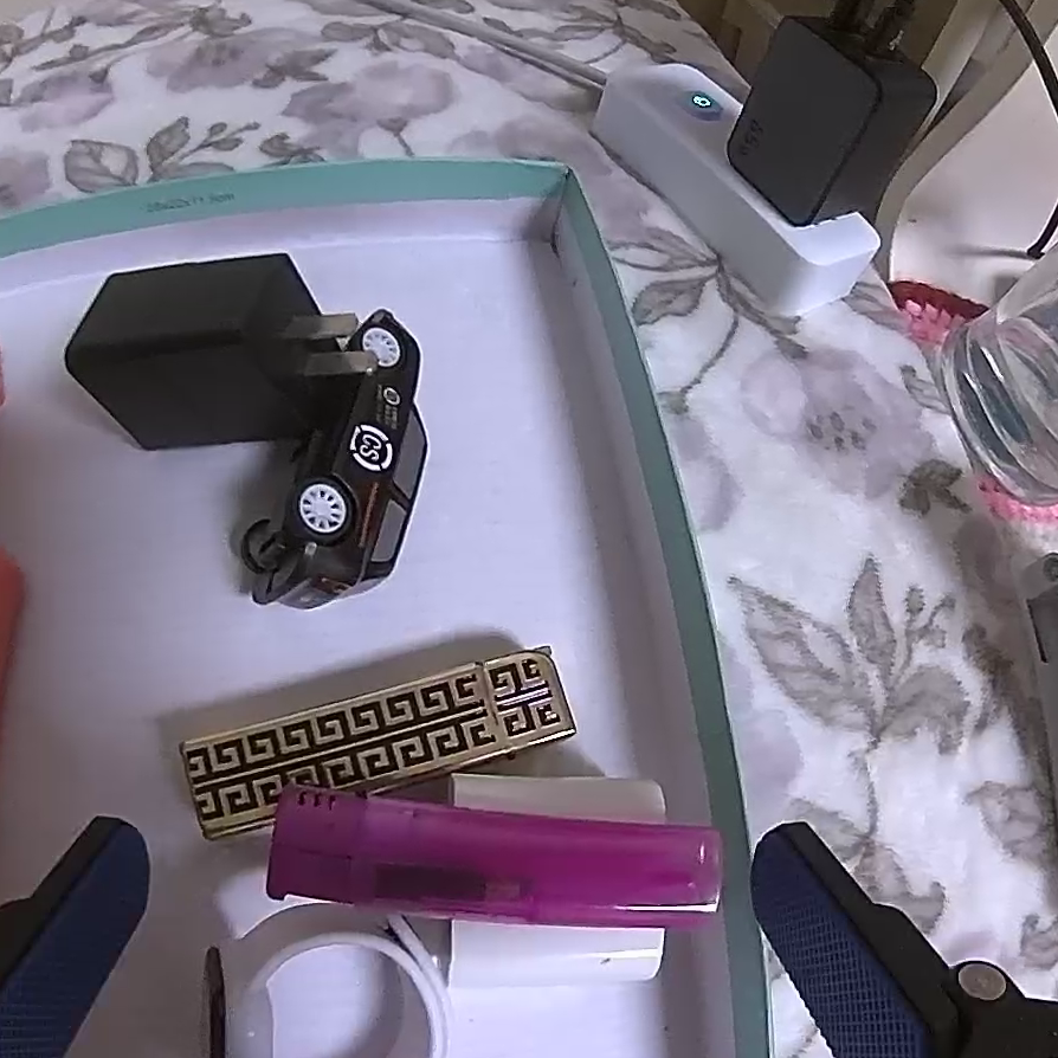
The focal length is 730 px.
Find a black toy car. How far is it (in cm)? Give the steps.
Pixel: (335, 542)
Opposite edges: (303, 446), (412, 506)
Span in the image = sqrt((412 - 303)^2 + (506 - 446)^2) = 124 px
Physical span: about 2.6 cm
Depth = focal length * physical span / span in the image = 730 * 2.6 / 124 = 15.3 cm
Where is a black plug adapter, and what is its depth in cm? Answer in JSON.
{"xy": [829, 121], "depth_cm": 15.3}
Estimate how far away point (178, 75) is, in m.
0.238
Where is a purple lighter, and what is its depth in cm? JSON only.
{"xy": [374, 852], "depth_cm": 11.4}
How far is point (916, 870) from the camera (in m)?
0.158
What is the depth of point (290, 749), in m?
0.141
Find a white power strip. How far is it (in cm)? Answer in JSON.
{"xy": [664, 121], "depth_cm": 20.8}
